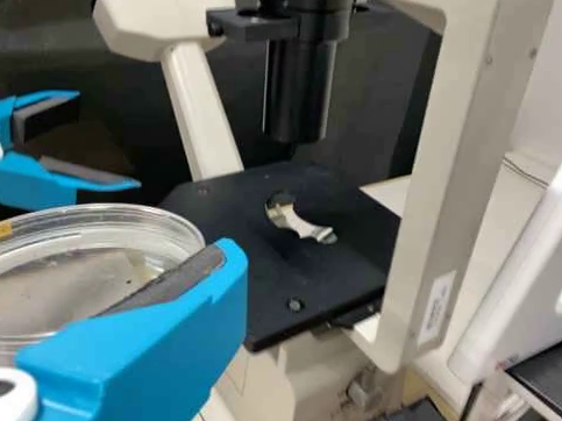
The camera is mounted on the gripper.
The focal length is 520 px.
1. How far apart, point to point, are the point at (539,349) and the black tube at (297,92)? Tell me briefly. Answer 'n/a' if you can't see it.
Close to 0.218 m.
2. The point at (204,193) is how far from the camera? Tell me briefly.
Roughly 0.415 m from the viewpoint.
